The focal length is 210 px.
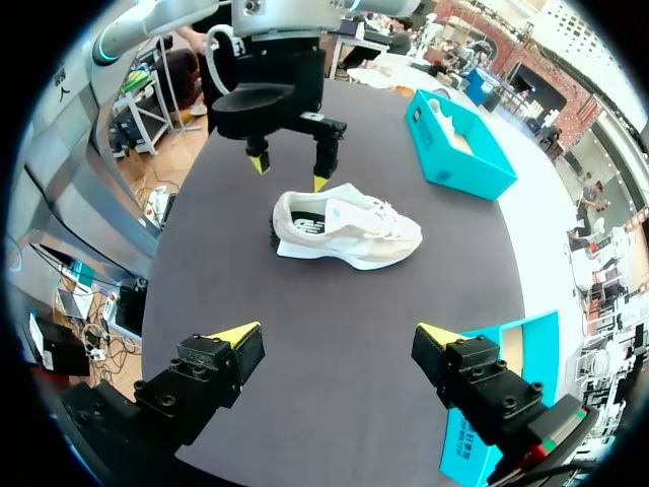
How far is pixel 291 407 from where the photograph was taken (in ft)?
0.939

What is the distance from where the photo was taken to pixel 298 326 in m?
0.348

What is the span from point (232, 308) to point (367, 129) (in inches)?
24.40

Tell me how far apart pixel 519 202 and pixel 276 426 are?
1107 millimetres

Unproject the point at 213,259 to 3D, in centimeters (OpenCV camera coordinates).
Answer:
(-24.4, 1.9, 36.2)

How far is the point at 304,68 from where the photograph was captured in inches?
5.04

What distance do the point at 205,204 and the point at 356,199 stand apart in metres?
0.332

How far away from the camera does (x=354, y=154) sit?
53.4 cm

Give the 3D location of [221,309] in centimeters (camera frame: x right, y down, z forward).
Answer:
(-21.1, 10.8, 33.0)

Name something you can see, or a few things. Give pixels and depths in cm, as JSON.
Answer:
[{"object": "white low-top sneaker", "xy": [345, 226], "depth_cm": 30.6}]

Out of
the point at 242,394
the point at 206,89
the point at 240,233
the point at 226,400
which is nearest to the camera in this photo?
the point at 226,400

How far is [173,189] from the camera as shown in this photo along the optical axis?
120.4 cm

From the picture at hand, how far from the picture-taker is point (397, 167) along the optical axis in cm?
54.6

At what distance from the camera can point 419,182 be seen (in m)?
0.540

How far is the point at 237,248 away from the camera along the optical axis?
14.99 inches

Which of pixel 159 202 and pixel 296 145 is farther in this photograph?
pixel 159 202

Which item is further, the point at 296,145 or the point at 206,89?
the point at 206,89

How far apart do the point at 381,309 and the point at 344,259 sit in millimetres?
119
